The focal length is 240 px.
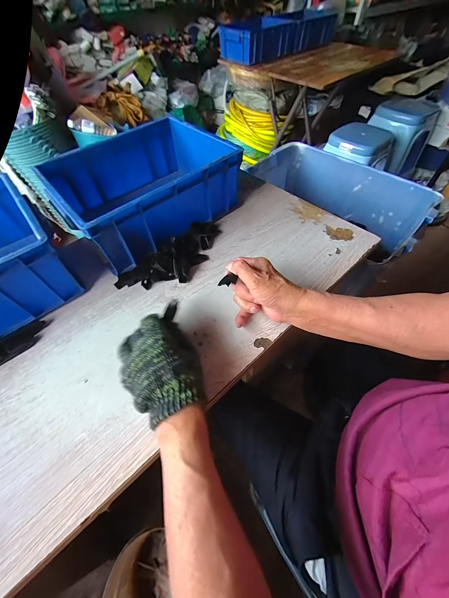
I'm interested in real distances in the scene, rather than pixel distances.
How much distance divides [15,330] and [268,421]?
0.490m

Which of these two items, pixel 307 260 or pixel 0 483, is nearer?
pixel 0 483

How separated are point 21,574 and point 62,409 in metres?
0.156

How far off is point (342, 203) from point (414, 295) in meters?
0.673

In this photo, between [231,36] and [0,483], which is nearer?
[0,483]

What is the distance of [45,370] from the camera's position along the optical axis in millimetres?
365

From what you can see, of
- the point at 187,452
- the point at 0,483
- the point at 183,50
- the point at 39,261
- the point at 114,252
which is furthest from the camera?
the point at 183,50

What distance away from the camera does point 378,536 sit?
237mm

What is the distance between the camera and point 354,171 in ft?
2.536

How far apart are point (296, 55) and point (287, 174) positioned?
96.5 centimetres

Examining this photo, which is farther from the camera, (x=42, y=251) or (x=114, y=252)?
(x=114, y=252)

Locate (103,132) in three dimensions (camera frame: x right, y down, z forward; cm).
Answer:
(-61.3, -84.4, 121.6)

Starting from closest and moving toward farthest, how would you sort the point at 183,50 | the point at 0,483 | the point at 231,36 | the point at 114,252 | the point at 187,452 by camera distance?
the point at 187,452 → the point at 0,483 → the point at 114,252 → the point at 231,36 → the point at 183,50

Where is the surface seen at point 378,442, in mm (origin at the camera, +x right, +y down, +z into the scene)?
(185, 172, 289)

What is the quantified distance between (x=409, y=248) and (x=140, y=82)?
220.6 cm

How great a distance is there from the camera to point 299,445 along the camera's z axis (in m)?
0.435

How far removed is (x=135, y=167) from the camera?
0.608 meters

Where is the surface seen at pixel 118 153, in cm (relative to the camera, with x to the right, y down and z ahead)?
(-25.0, -34.5, 56.9)

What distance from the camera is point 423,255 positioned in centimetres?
142.8

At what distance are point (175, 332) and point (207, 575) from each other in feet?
0.779

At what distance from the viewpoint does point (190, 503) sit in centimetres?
23.7

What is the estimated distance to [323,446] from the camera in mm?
400

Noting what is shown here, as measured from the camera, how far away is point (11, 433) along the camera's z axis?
31.9cm
